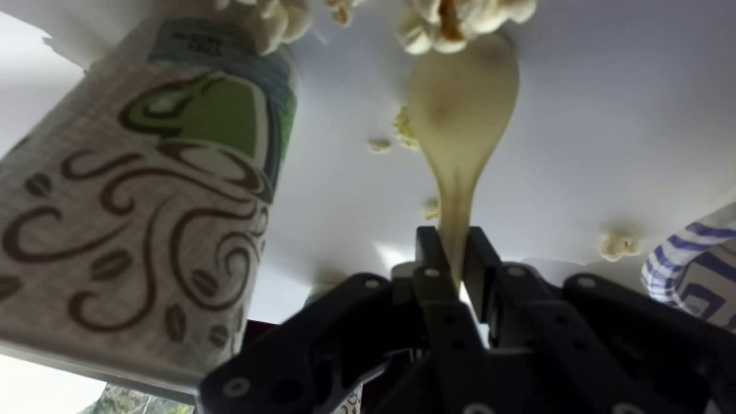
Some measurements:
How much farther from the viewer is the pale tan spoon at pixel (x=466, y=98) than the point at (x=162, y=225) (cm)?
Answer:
4.0
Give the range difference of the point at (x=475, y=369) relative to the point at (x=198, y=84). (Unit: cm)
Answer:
-4.1
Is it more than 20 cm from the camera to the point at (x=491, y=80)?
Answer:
no
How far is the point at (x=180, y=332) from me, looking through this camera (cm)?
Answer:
9.6
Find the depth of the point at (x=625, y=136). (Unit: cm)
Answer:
15.3
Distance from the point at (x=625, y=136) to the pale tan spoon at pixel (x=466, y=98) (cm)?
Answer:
6.3
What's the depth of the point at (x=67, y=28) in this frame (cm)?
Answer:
16.7
